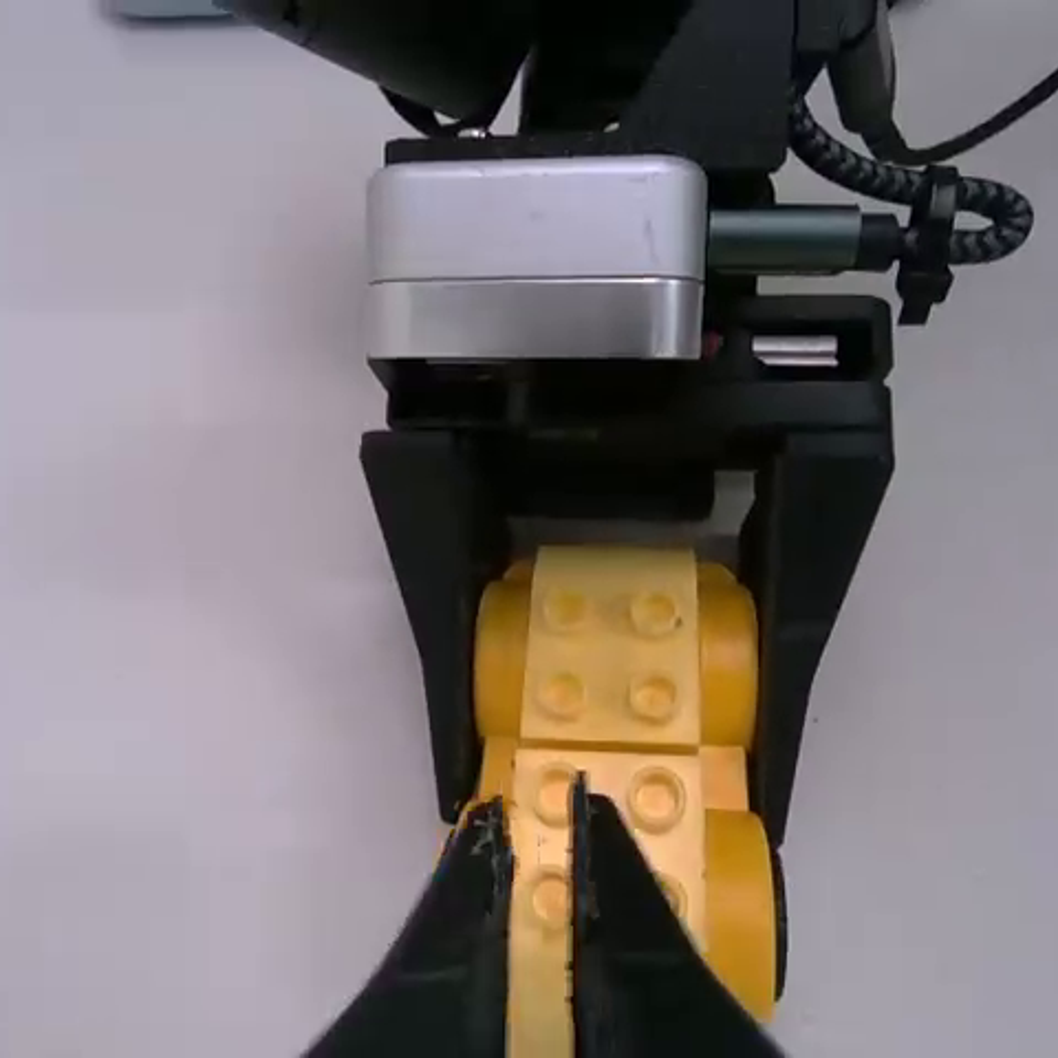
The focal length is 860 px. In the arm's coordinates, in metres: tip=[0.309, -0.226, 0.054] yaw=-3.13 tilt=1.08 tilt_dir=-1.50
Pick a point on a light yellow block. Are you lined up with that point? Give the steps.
Light yellow block: pixel (613, 629)
Where the gripper would land if it went straight down: (560, 930)
Error right in the image ≈ 0.012 m
Error up in the image ≈ 0.052 m
Image right, in the arm's axes = (cos(yaw), sin(yaw)) = (cos(-3.13), sin(-3.13)) = (-1.000, -0.012)
Image up, in the arm's axes = (-sin(yaw), cos(yaw)) = (0.012, -1.000)
Move = error right * image right + error up * image up = 0.012 * (-1.000, -0.012) + 0.052 * (0.012, -1.000) = (-0.011, -0.052) m
Goal = tip + move = (0.309, -0.226) + (-0.011, -0.052) = (0.298, -0.278) m
Length of the move = sqrt((-0.011)^2 + (-0.052)^2) = 0.053 m
Lined up (within 0.02 m)? 0.053 >= 0.02, so no
